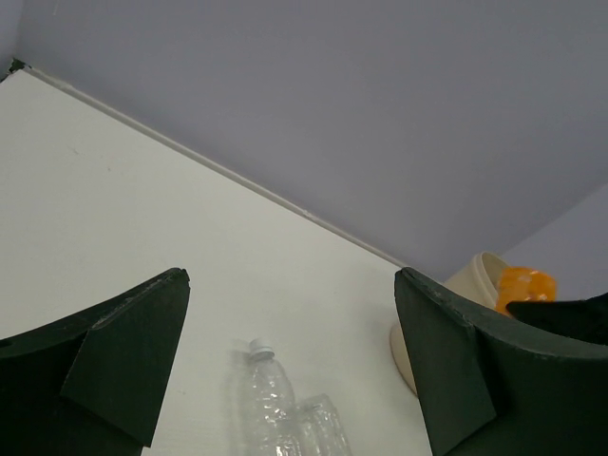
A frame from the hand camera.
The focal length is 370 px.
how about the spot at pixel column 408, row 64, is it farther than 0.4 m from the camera yes
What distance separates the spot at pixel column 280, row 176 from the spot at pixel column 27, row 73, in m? 0.49 m
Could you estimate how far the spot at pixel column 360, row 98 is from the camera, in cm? 73 cm
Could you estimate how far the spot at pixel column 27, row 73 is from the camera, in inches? 24 in
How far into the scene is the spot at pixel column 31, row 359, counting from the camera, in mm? 64 mm
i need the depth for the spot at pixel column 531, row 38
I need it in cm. 67 cm
